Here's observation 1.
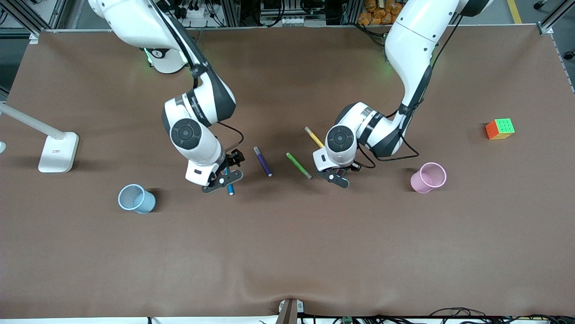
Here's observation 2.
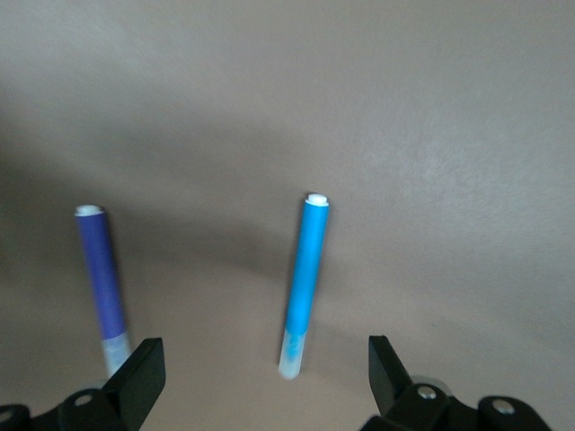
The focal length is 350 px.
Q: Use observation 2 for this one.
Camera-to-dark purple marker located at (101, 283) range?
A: 0.240 meters
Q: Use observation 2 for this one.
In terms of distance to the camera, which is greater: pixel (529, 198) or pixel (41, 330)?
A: Pixel (41, 330)
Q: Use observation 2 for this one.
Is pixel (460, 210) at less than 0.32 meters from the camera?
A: Yes
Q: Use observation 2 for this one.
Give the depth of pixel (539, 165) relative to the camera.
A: 0.222 meters
